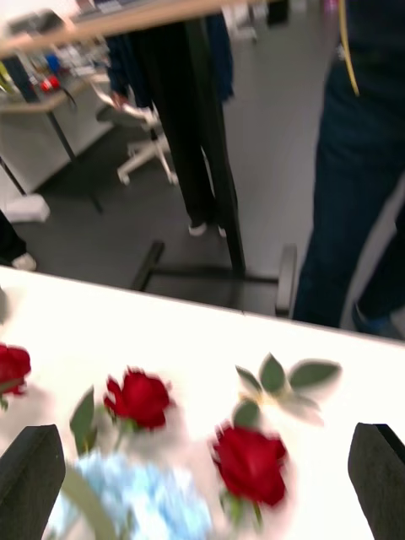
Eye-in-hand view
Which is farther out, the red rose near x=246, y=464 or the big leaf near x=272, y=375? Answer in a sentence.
Between the red rose near x=246, y=464 and the big leaf near x=272, y=375, the more distant from the lens is the big leaf.
